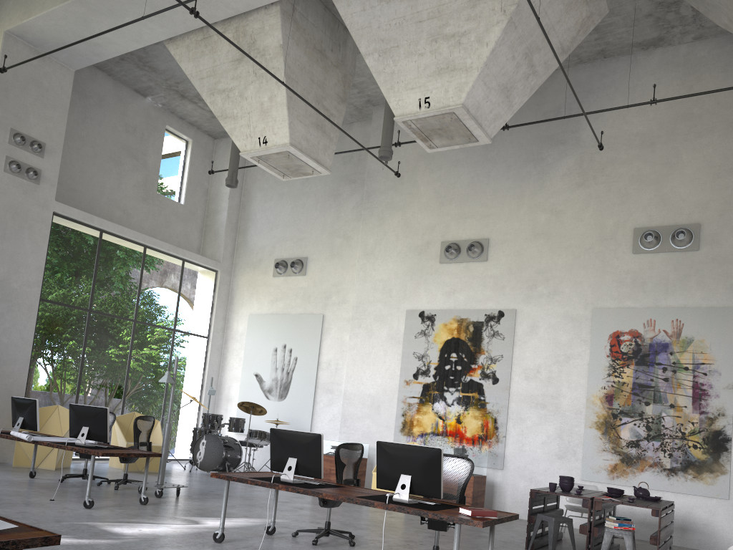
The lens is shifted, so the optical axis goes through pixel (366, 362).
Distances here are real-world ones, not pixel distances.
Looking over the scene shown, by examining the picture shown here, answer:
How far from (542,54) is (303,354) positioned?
8.27 meters

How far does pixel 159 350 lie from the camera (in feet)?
110

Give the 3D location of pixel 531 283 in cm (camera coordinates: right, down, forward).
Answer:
(310, -149, 1182)

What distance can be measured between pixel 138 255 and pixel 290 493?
88.7 ft

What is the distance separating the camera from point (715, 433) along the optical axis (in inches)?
390

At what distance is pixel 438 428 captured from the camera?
1239 centimetres

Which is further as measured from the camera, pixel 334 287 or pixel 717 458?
pixel 334 287

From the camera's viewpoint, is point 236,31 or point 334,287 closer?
point 236,31

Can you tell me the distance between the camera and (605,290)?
36.4 ft

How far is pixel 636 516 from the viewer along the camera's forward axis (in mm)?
10354

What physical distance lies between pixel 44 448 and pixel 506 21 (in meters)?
10.2

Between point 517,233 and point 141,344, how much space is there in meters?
25.5

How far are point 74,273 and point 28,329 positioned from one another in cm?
2174

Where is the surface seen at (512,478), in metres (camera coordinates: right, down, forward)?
(2.67, 2.13, 11.51)

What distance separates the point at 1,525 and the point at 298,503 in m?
7.38

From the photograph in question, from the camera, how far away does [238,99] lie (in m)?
10.7

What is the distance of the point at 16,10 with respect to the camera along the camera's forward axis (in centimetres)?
1127

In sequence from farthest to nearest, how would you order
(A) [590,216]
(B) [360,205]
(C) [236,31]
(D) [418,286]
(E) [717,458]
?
1. (B) [360,205]
2. (D) [418,286]
3. (A) [590,216]
4. (C) [236,31]
5. (E) [717,458]

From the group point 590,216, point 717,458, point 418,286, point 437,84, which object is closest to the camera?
point 437,84

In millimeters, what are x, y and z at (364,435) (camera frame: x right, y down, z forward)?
(-38, 1531, 13271)

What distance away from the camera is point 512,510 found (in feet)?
37.5

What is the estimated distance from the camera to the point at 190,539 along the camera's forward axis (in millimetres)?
6728

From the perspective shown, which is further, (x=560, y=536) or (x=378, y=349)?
(x=378, y=349)
